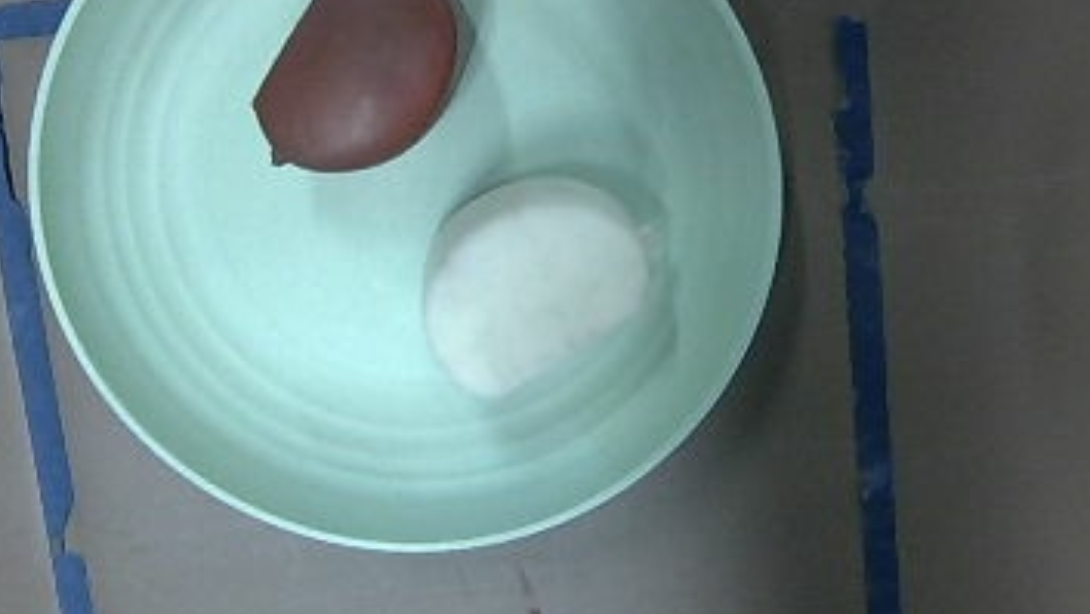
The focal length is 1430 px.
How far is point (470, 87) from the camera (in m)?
0.40
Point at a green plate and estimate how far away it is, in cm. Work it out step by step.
Pixel: (233, 291)
Edges: (32, 182), (779, 182)
Apparent span = 779 - 32 = 747 px
True span: about 20.0 cm
Distance = focal length * true span / apparent span = 1430 * 20.0 / 747 = 38.3 cm
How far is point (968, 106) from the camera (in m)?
0.40
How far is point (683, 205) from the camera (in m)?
0.40
